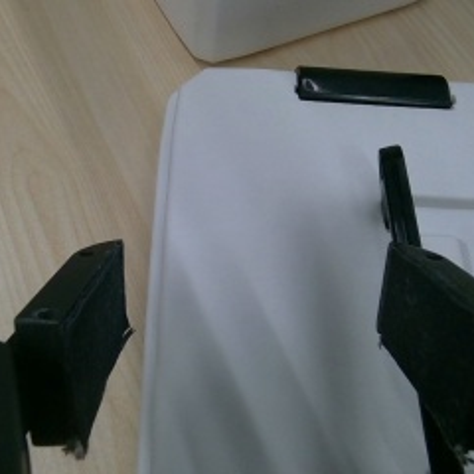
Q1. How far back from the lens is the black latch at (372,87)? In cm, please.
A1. 18.3 cm.

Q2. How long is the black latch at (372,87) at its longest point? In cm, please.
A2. 6.9 cm.

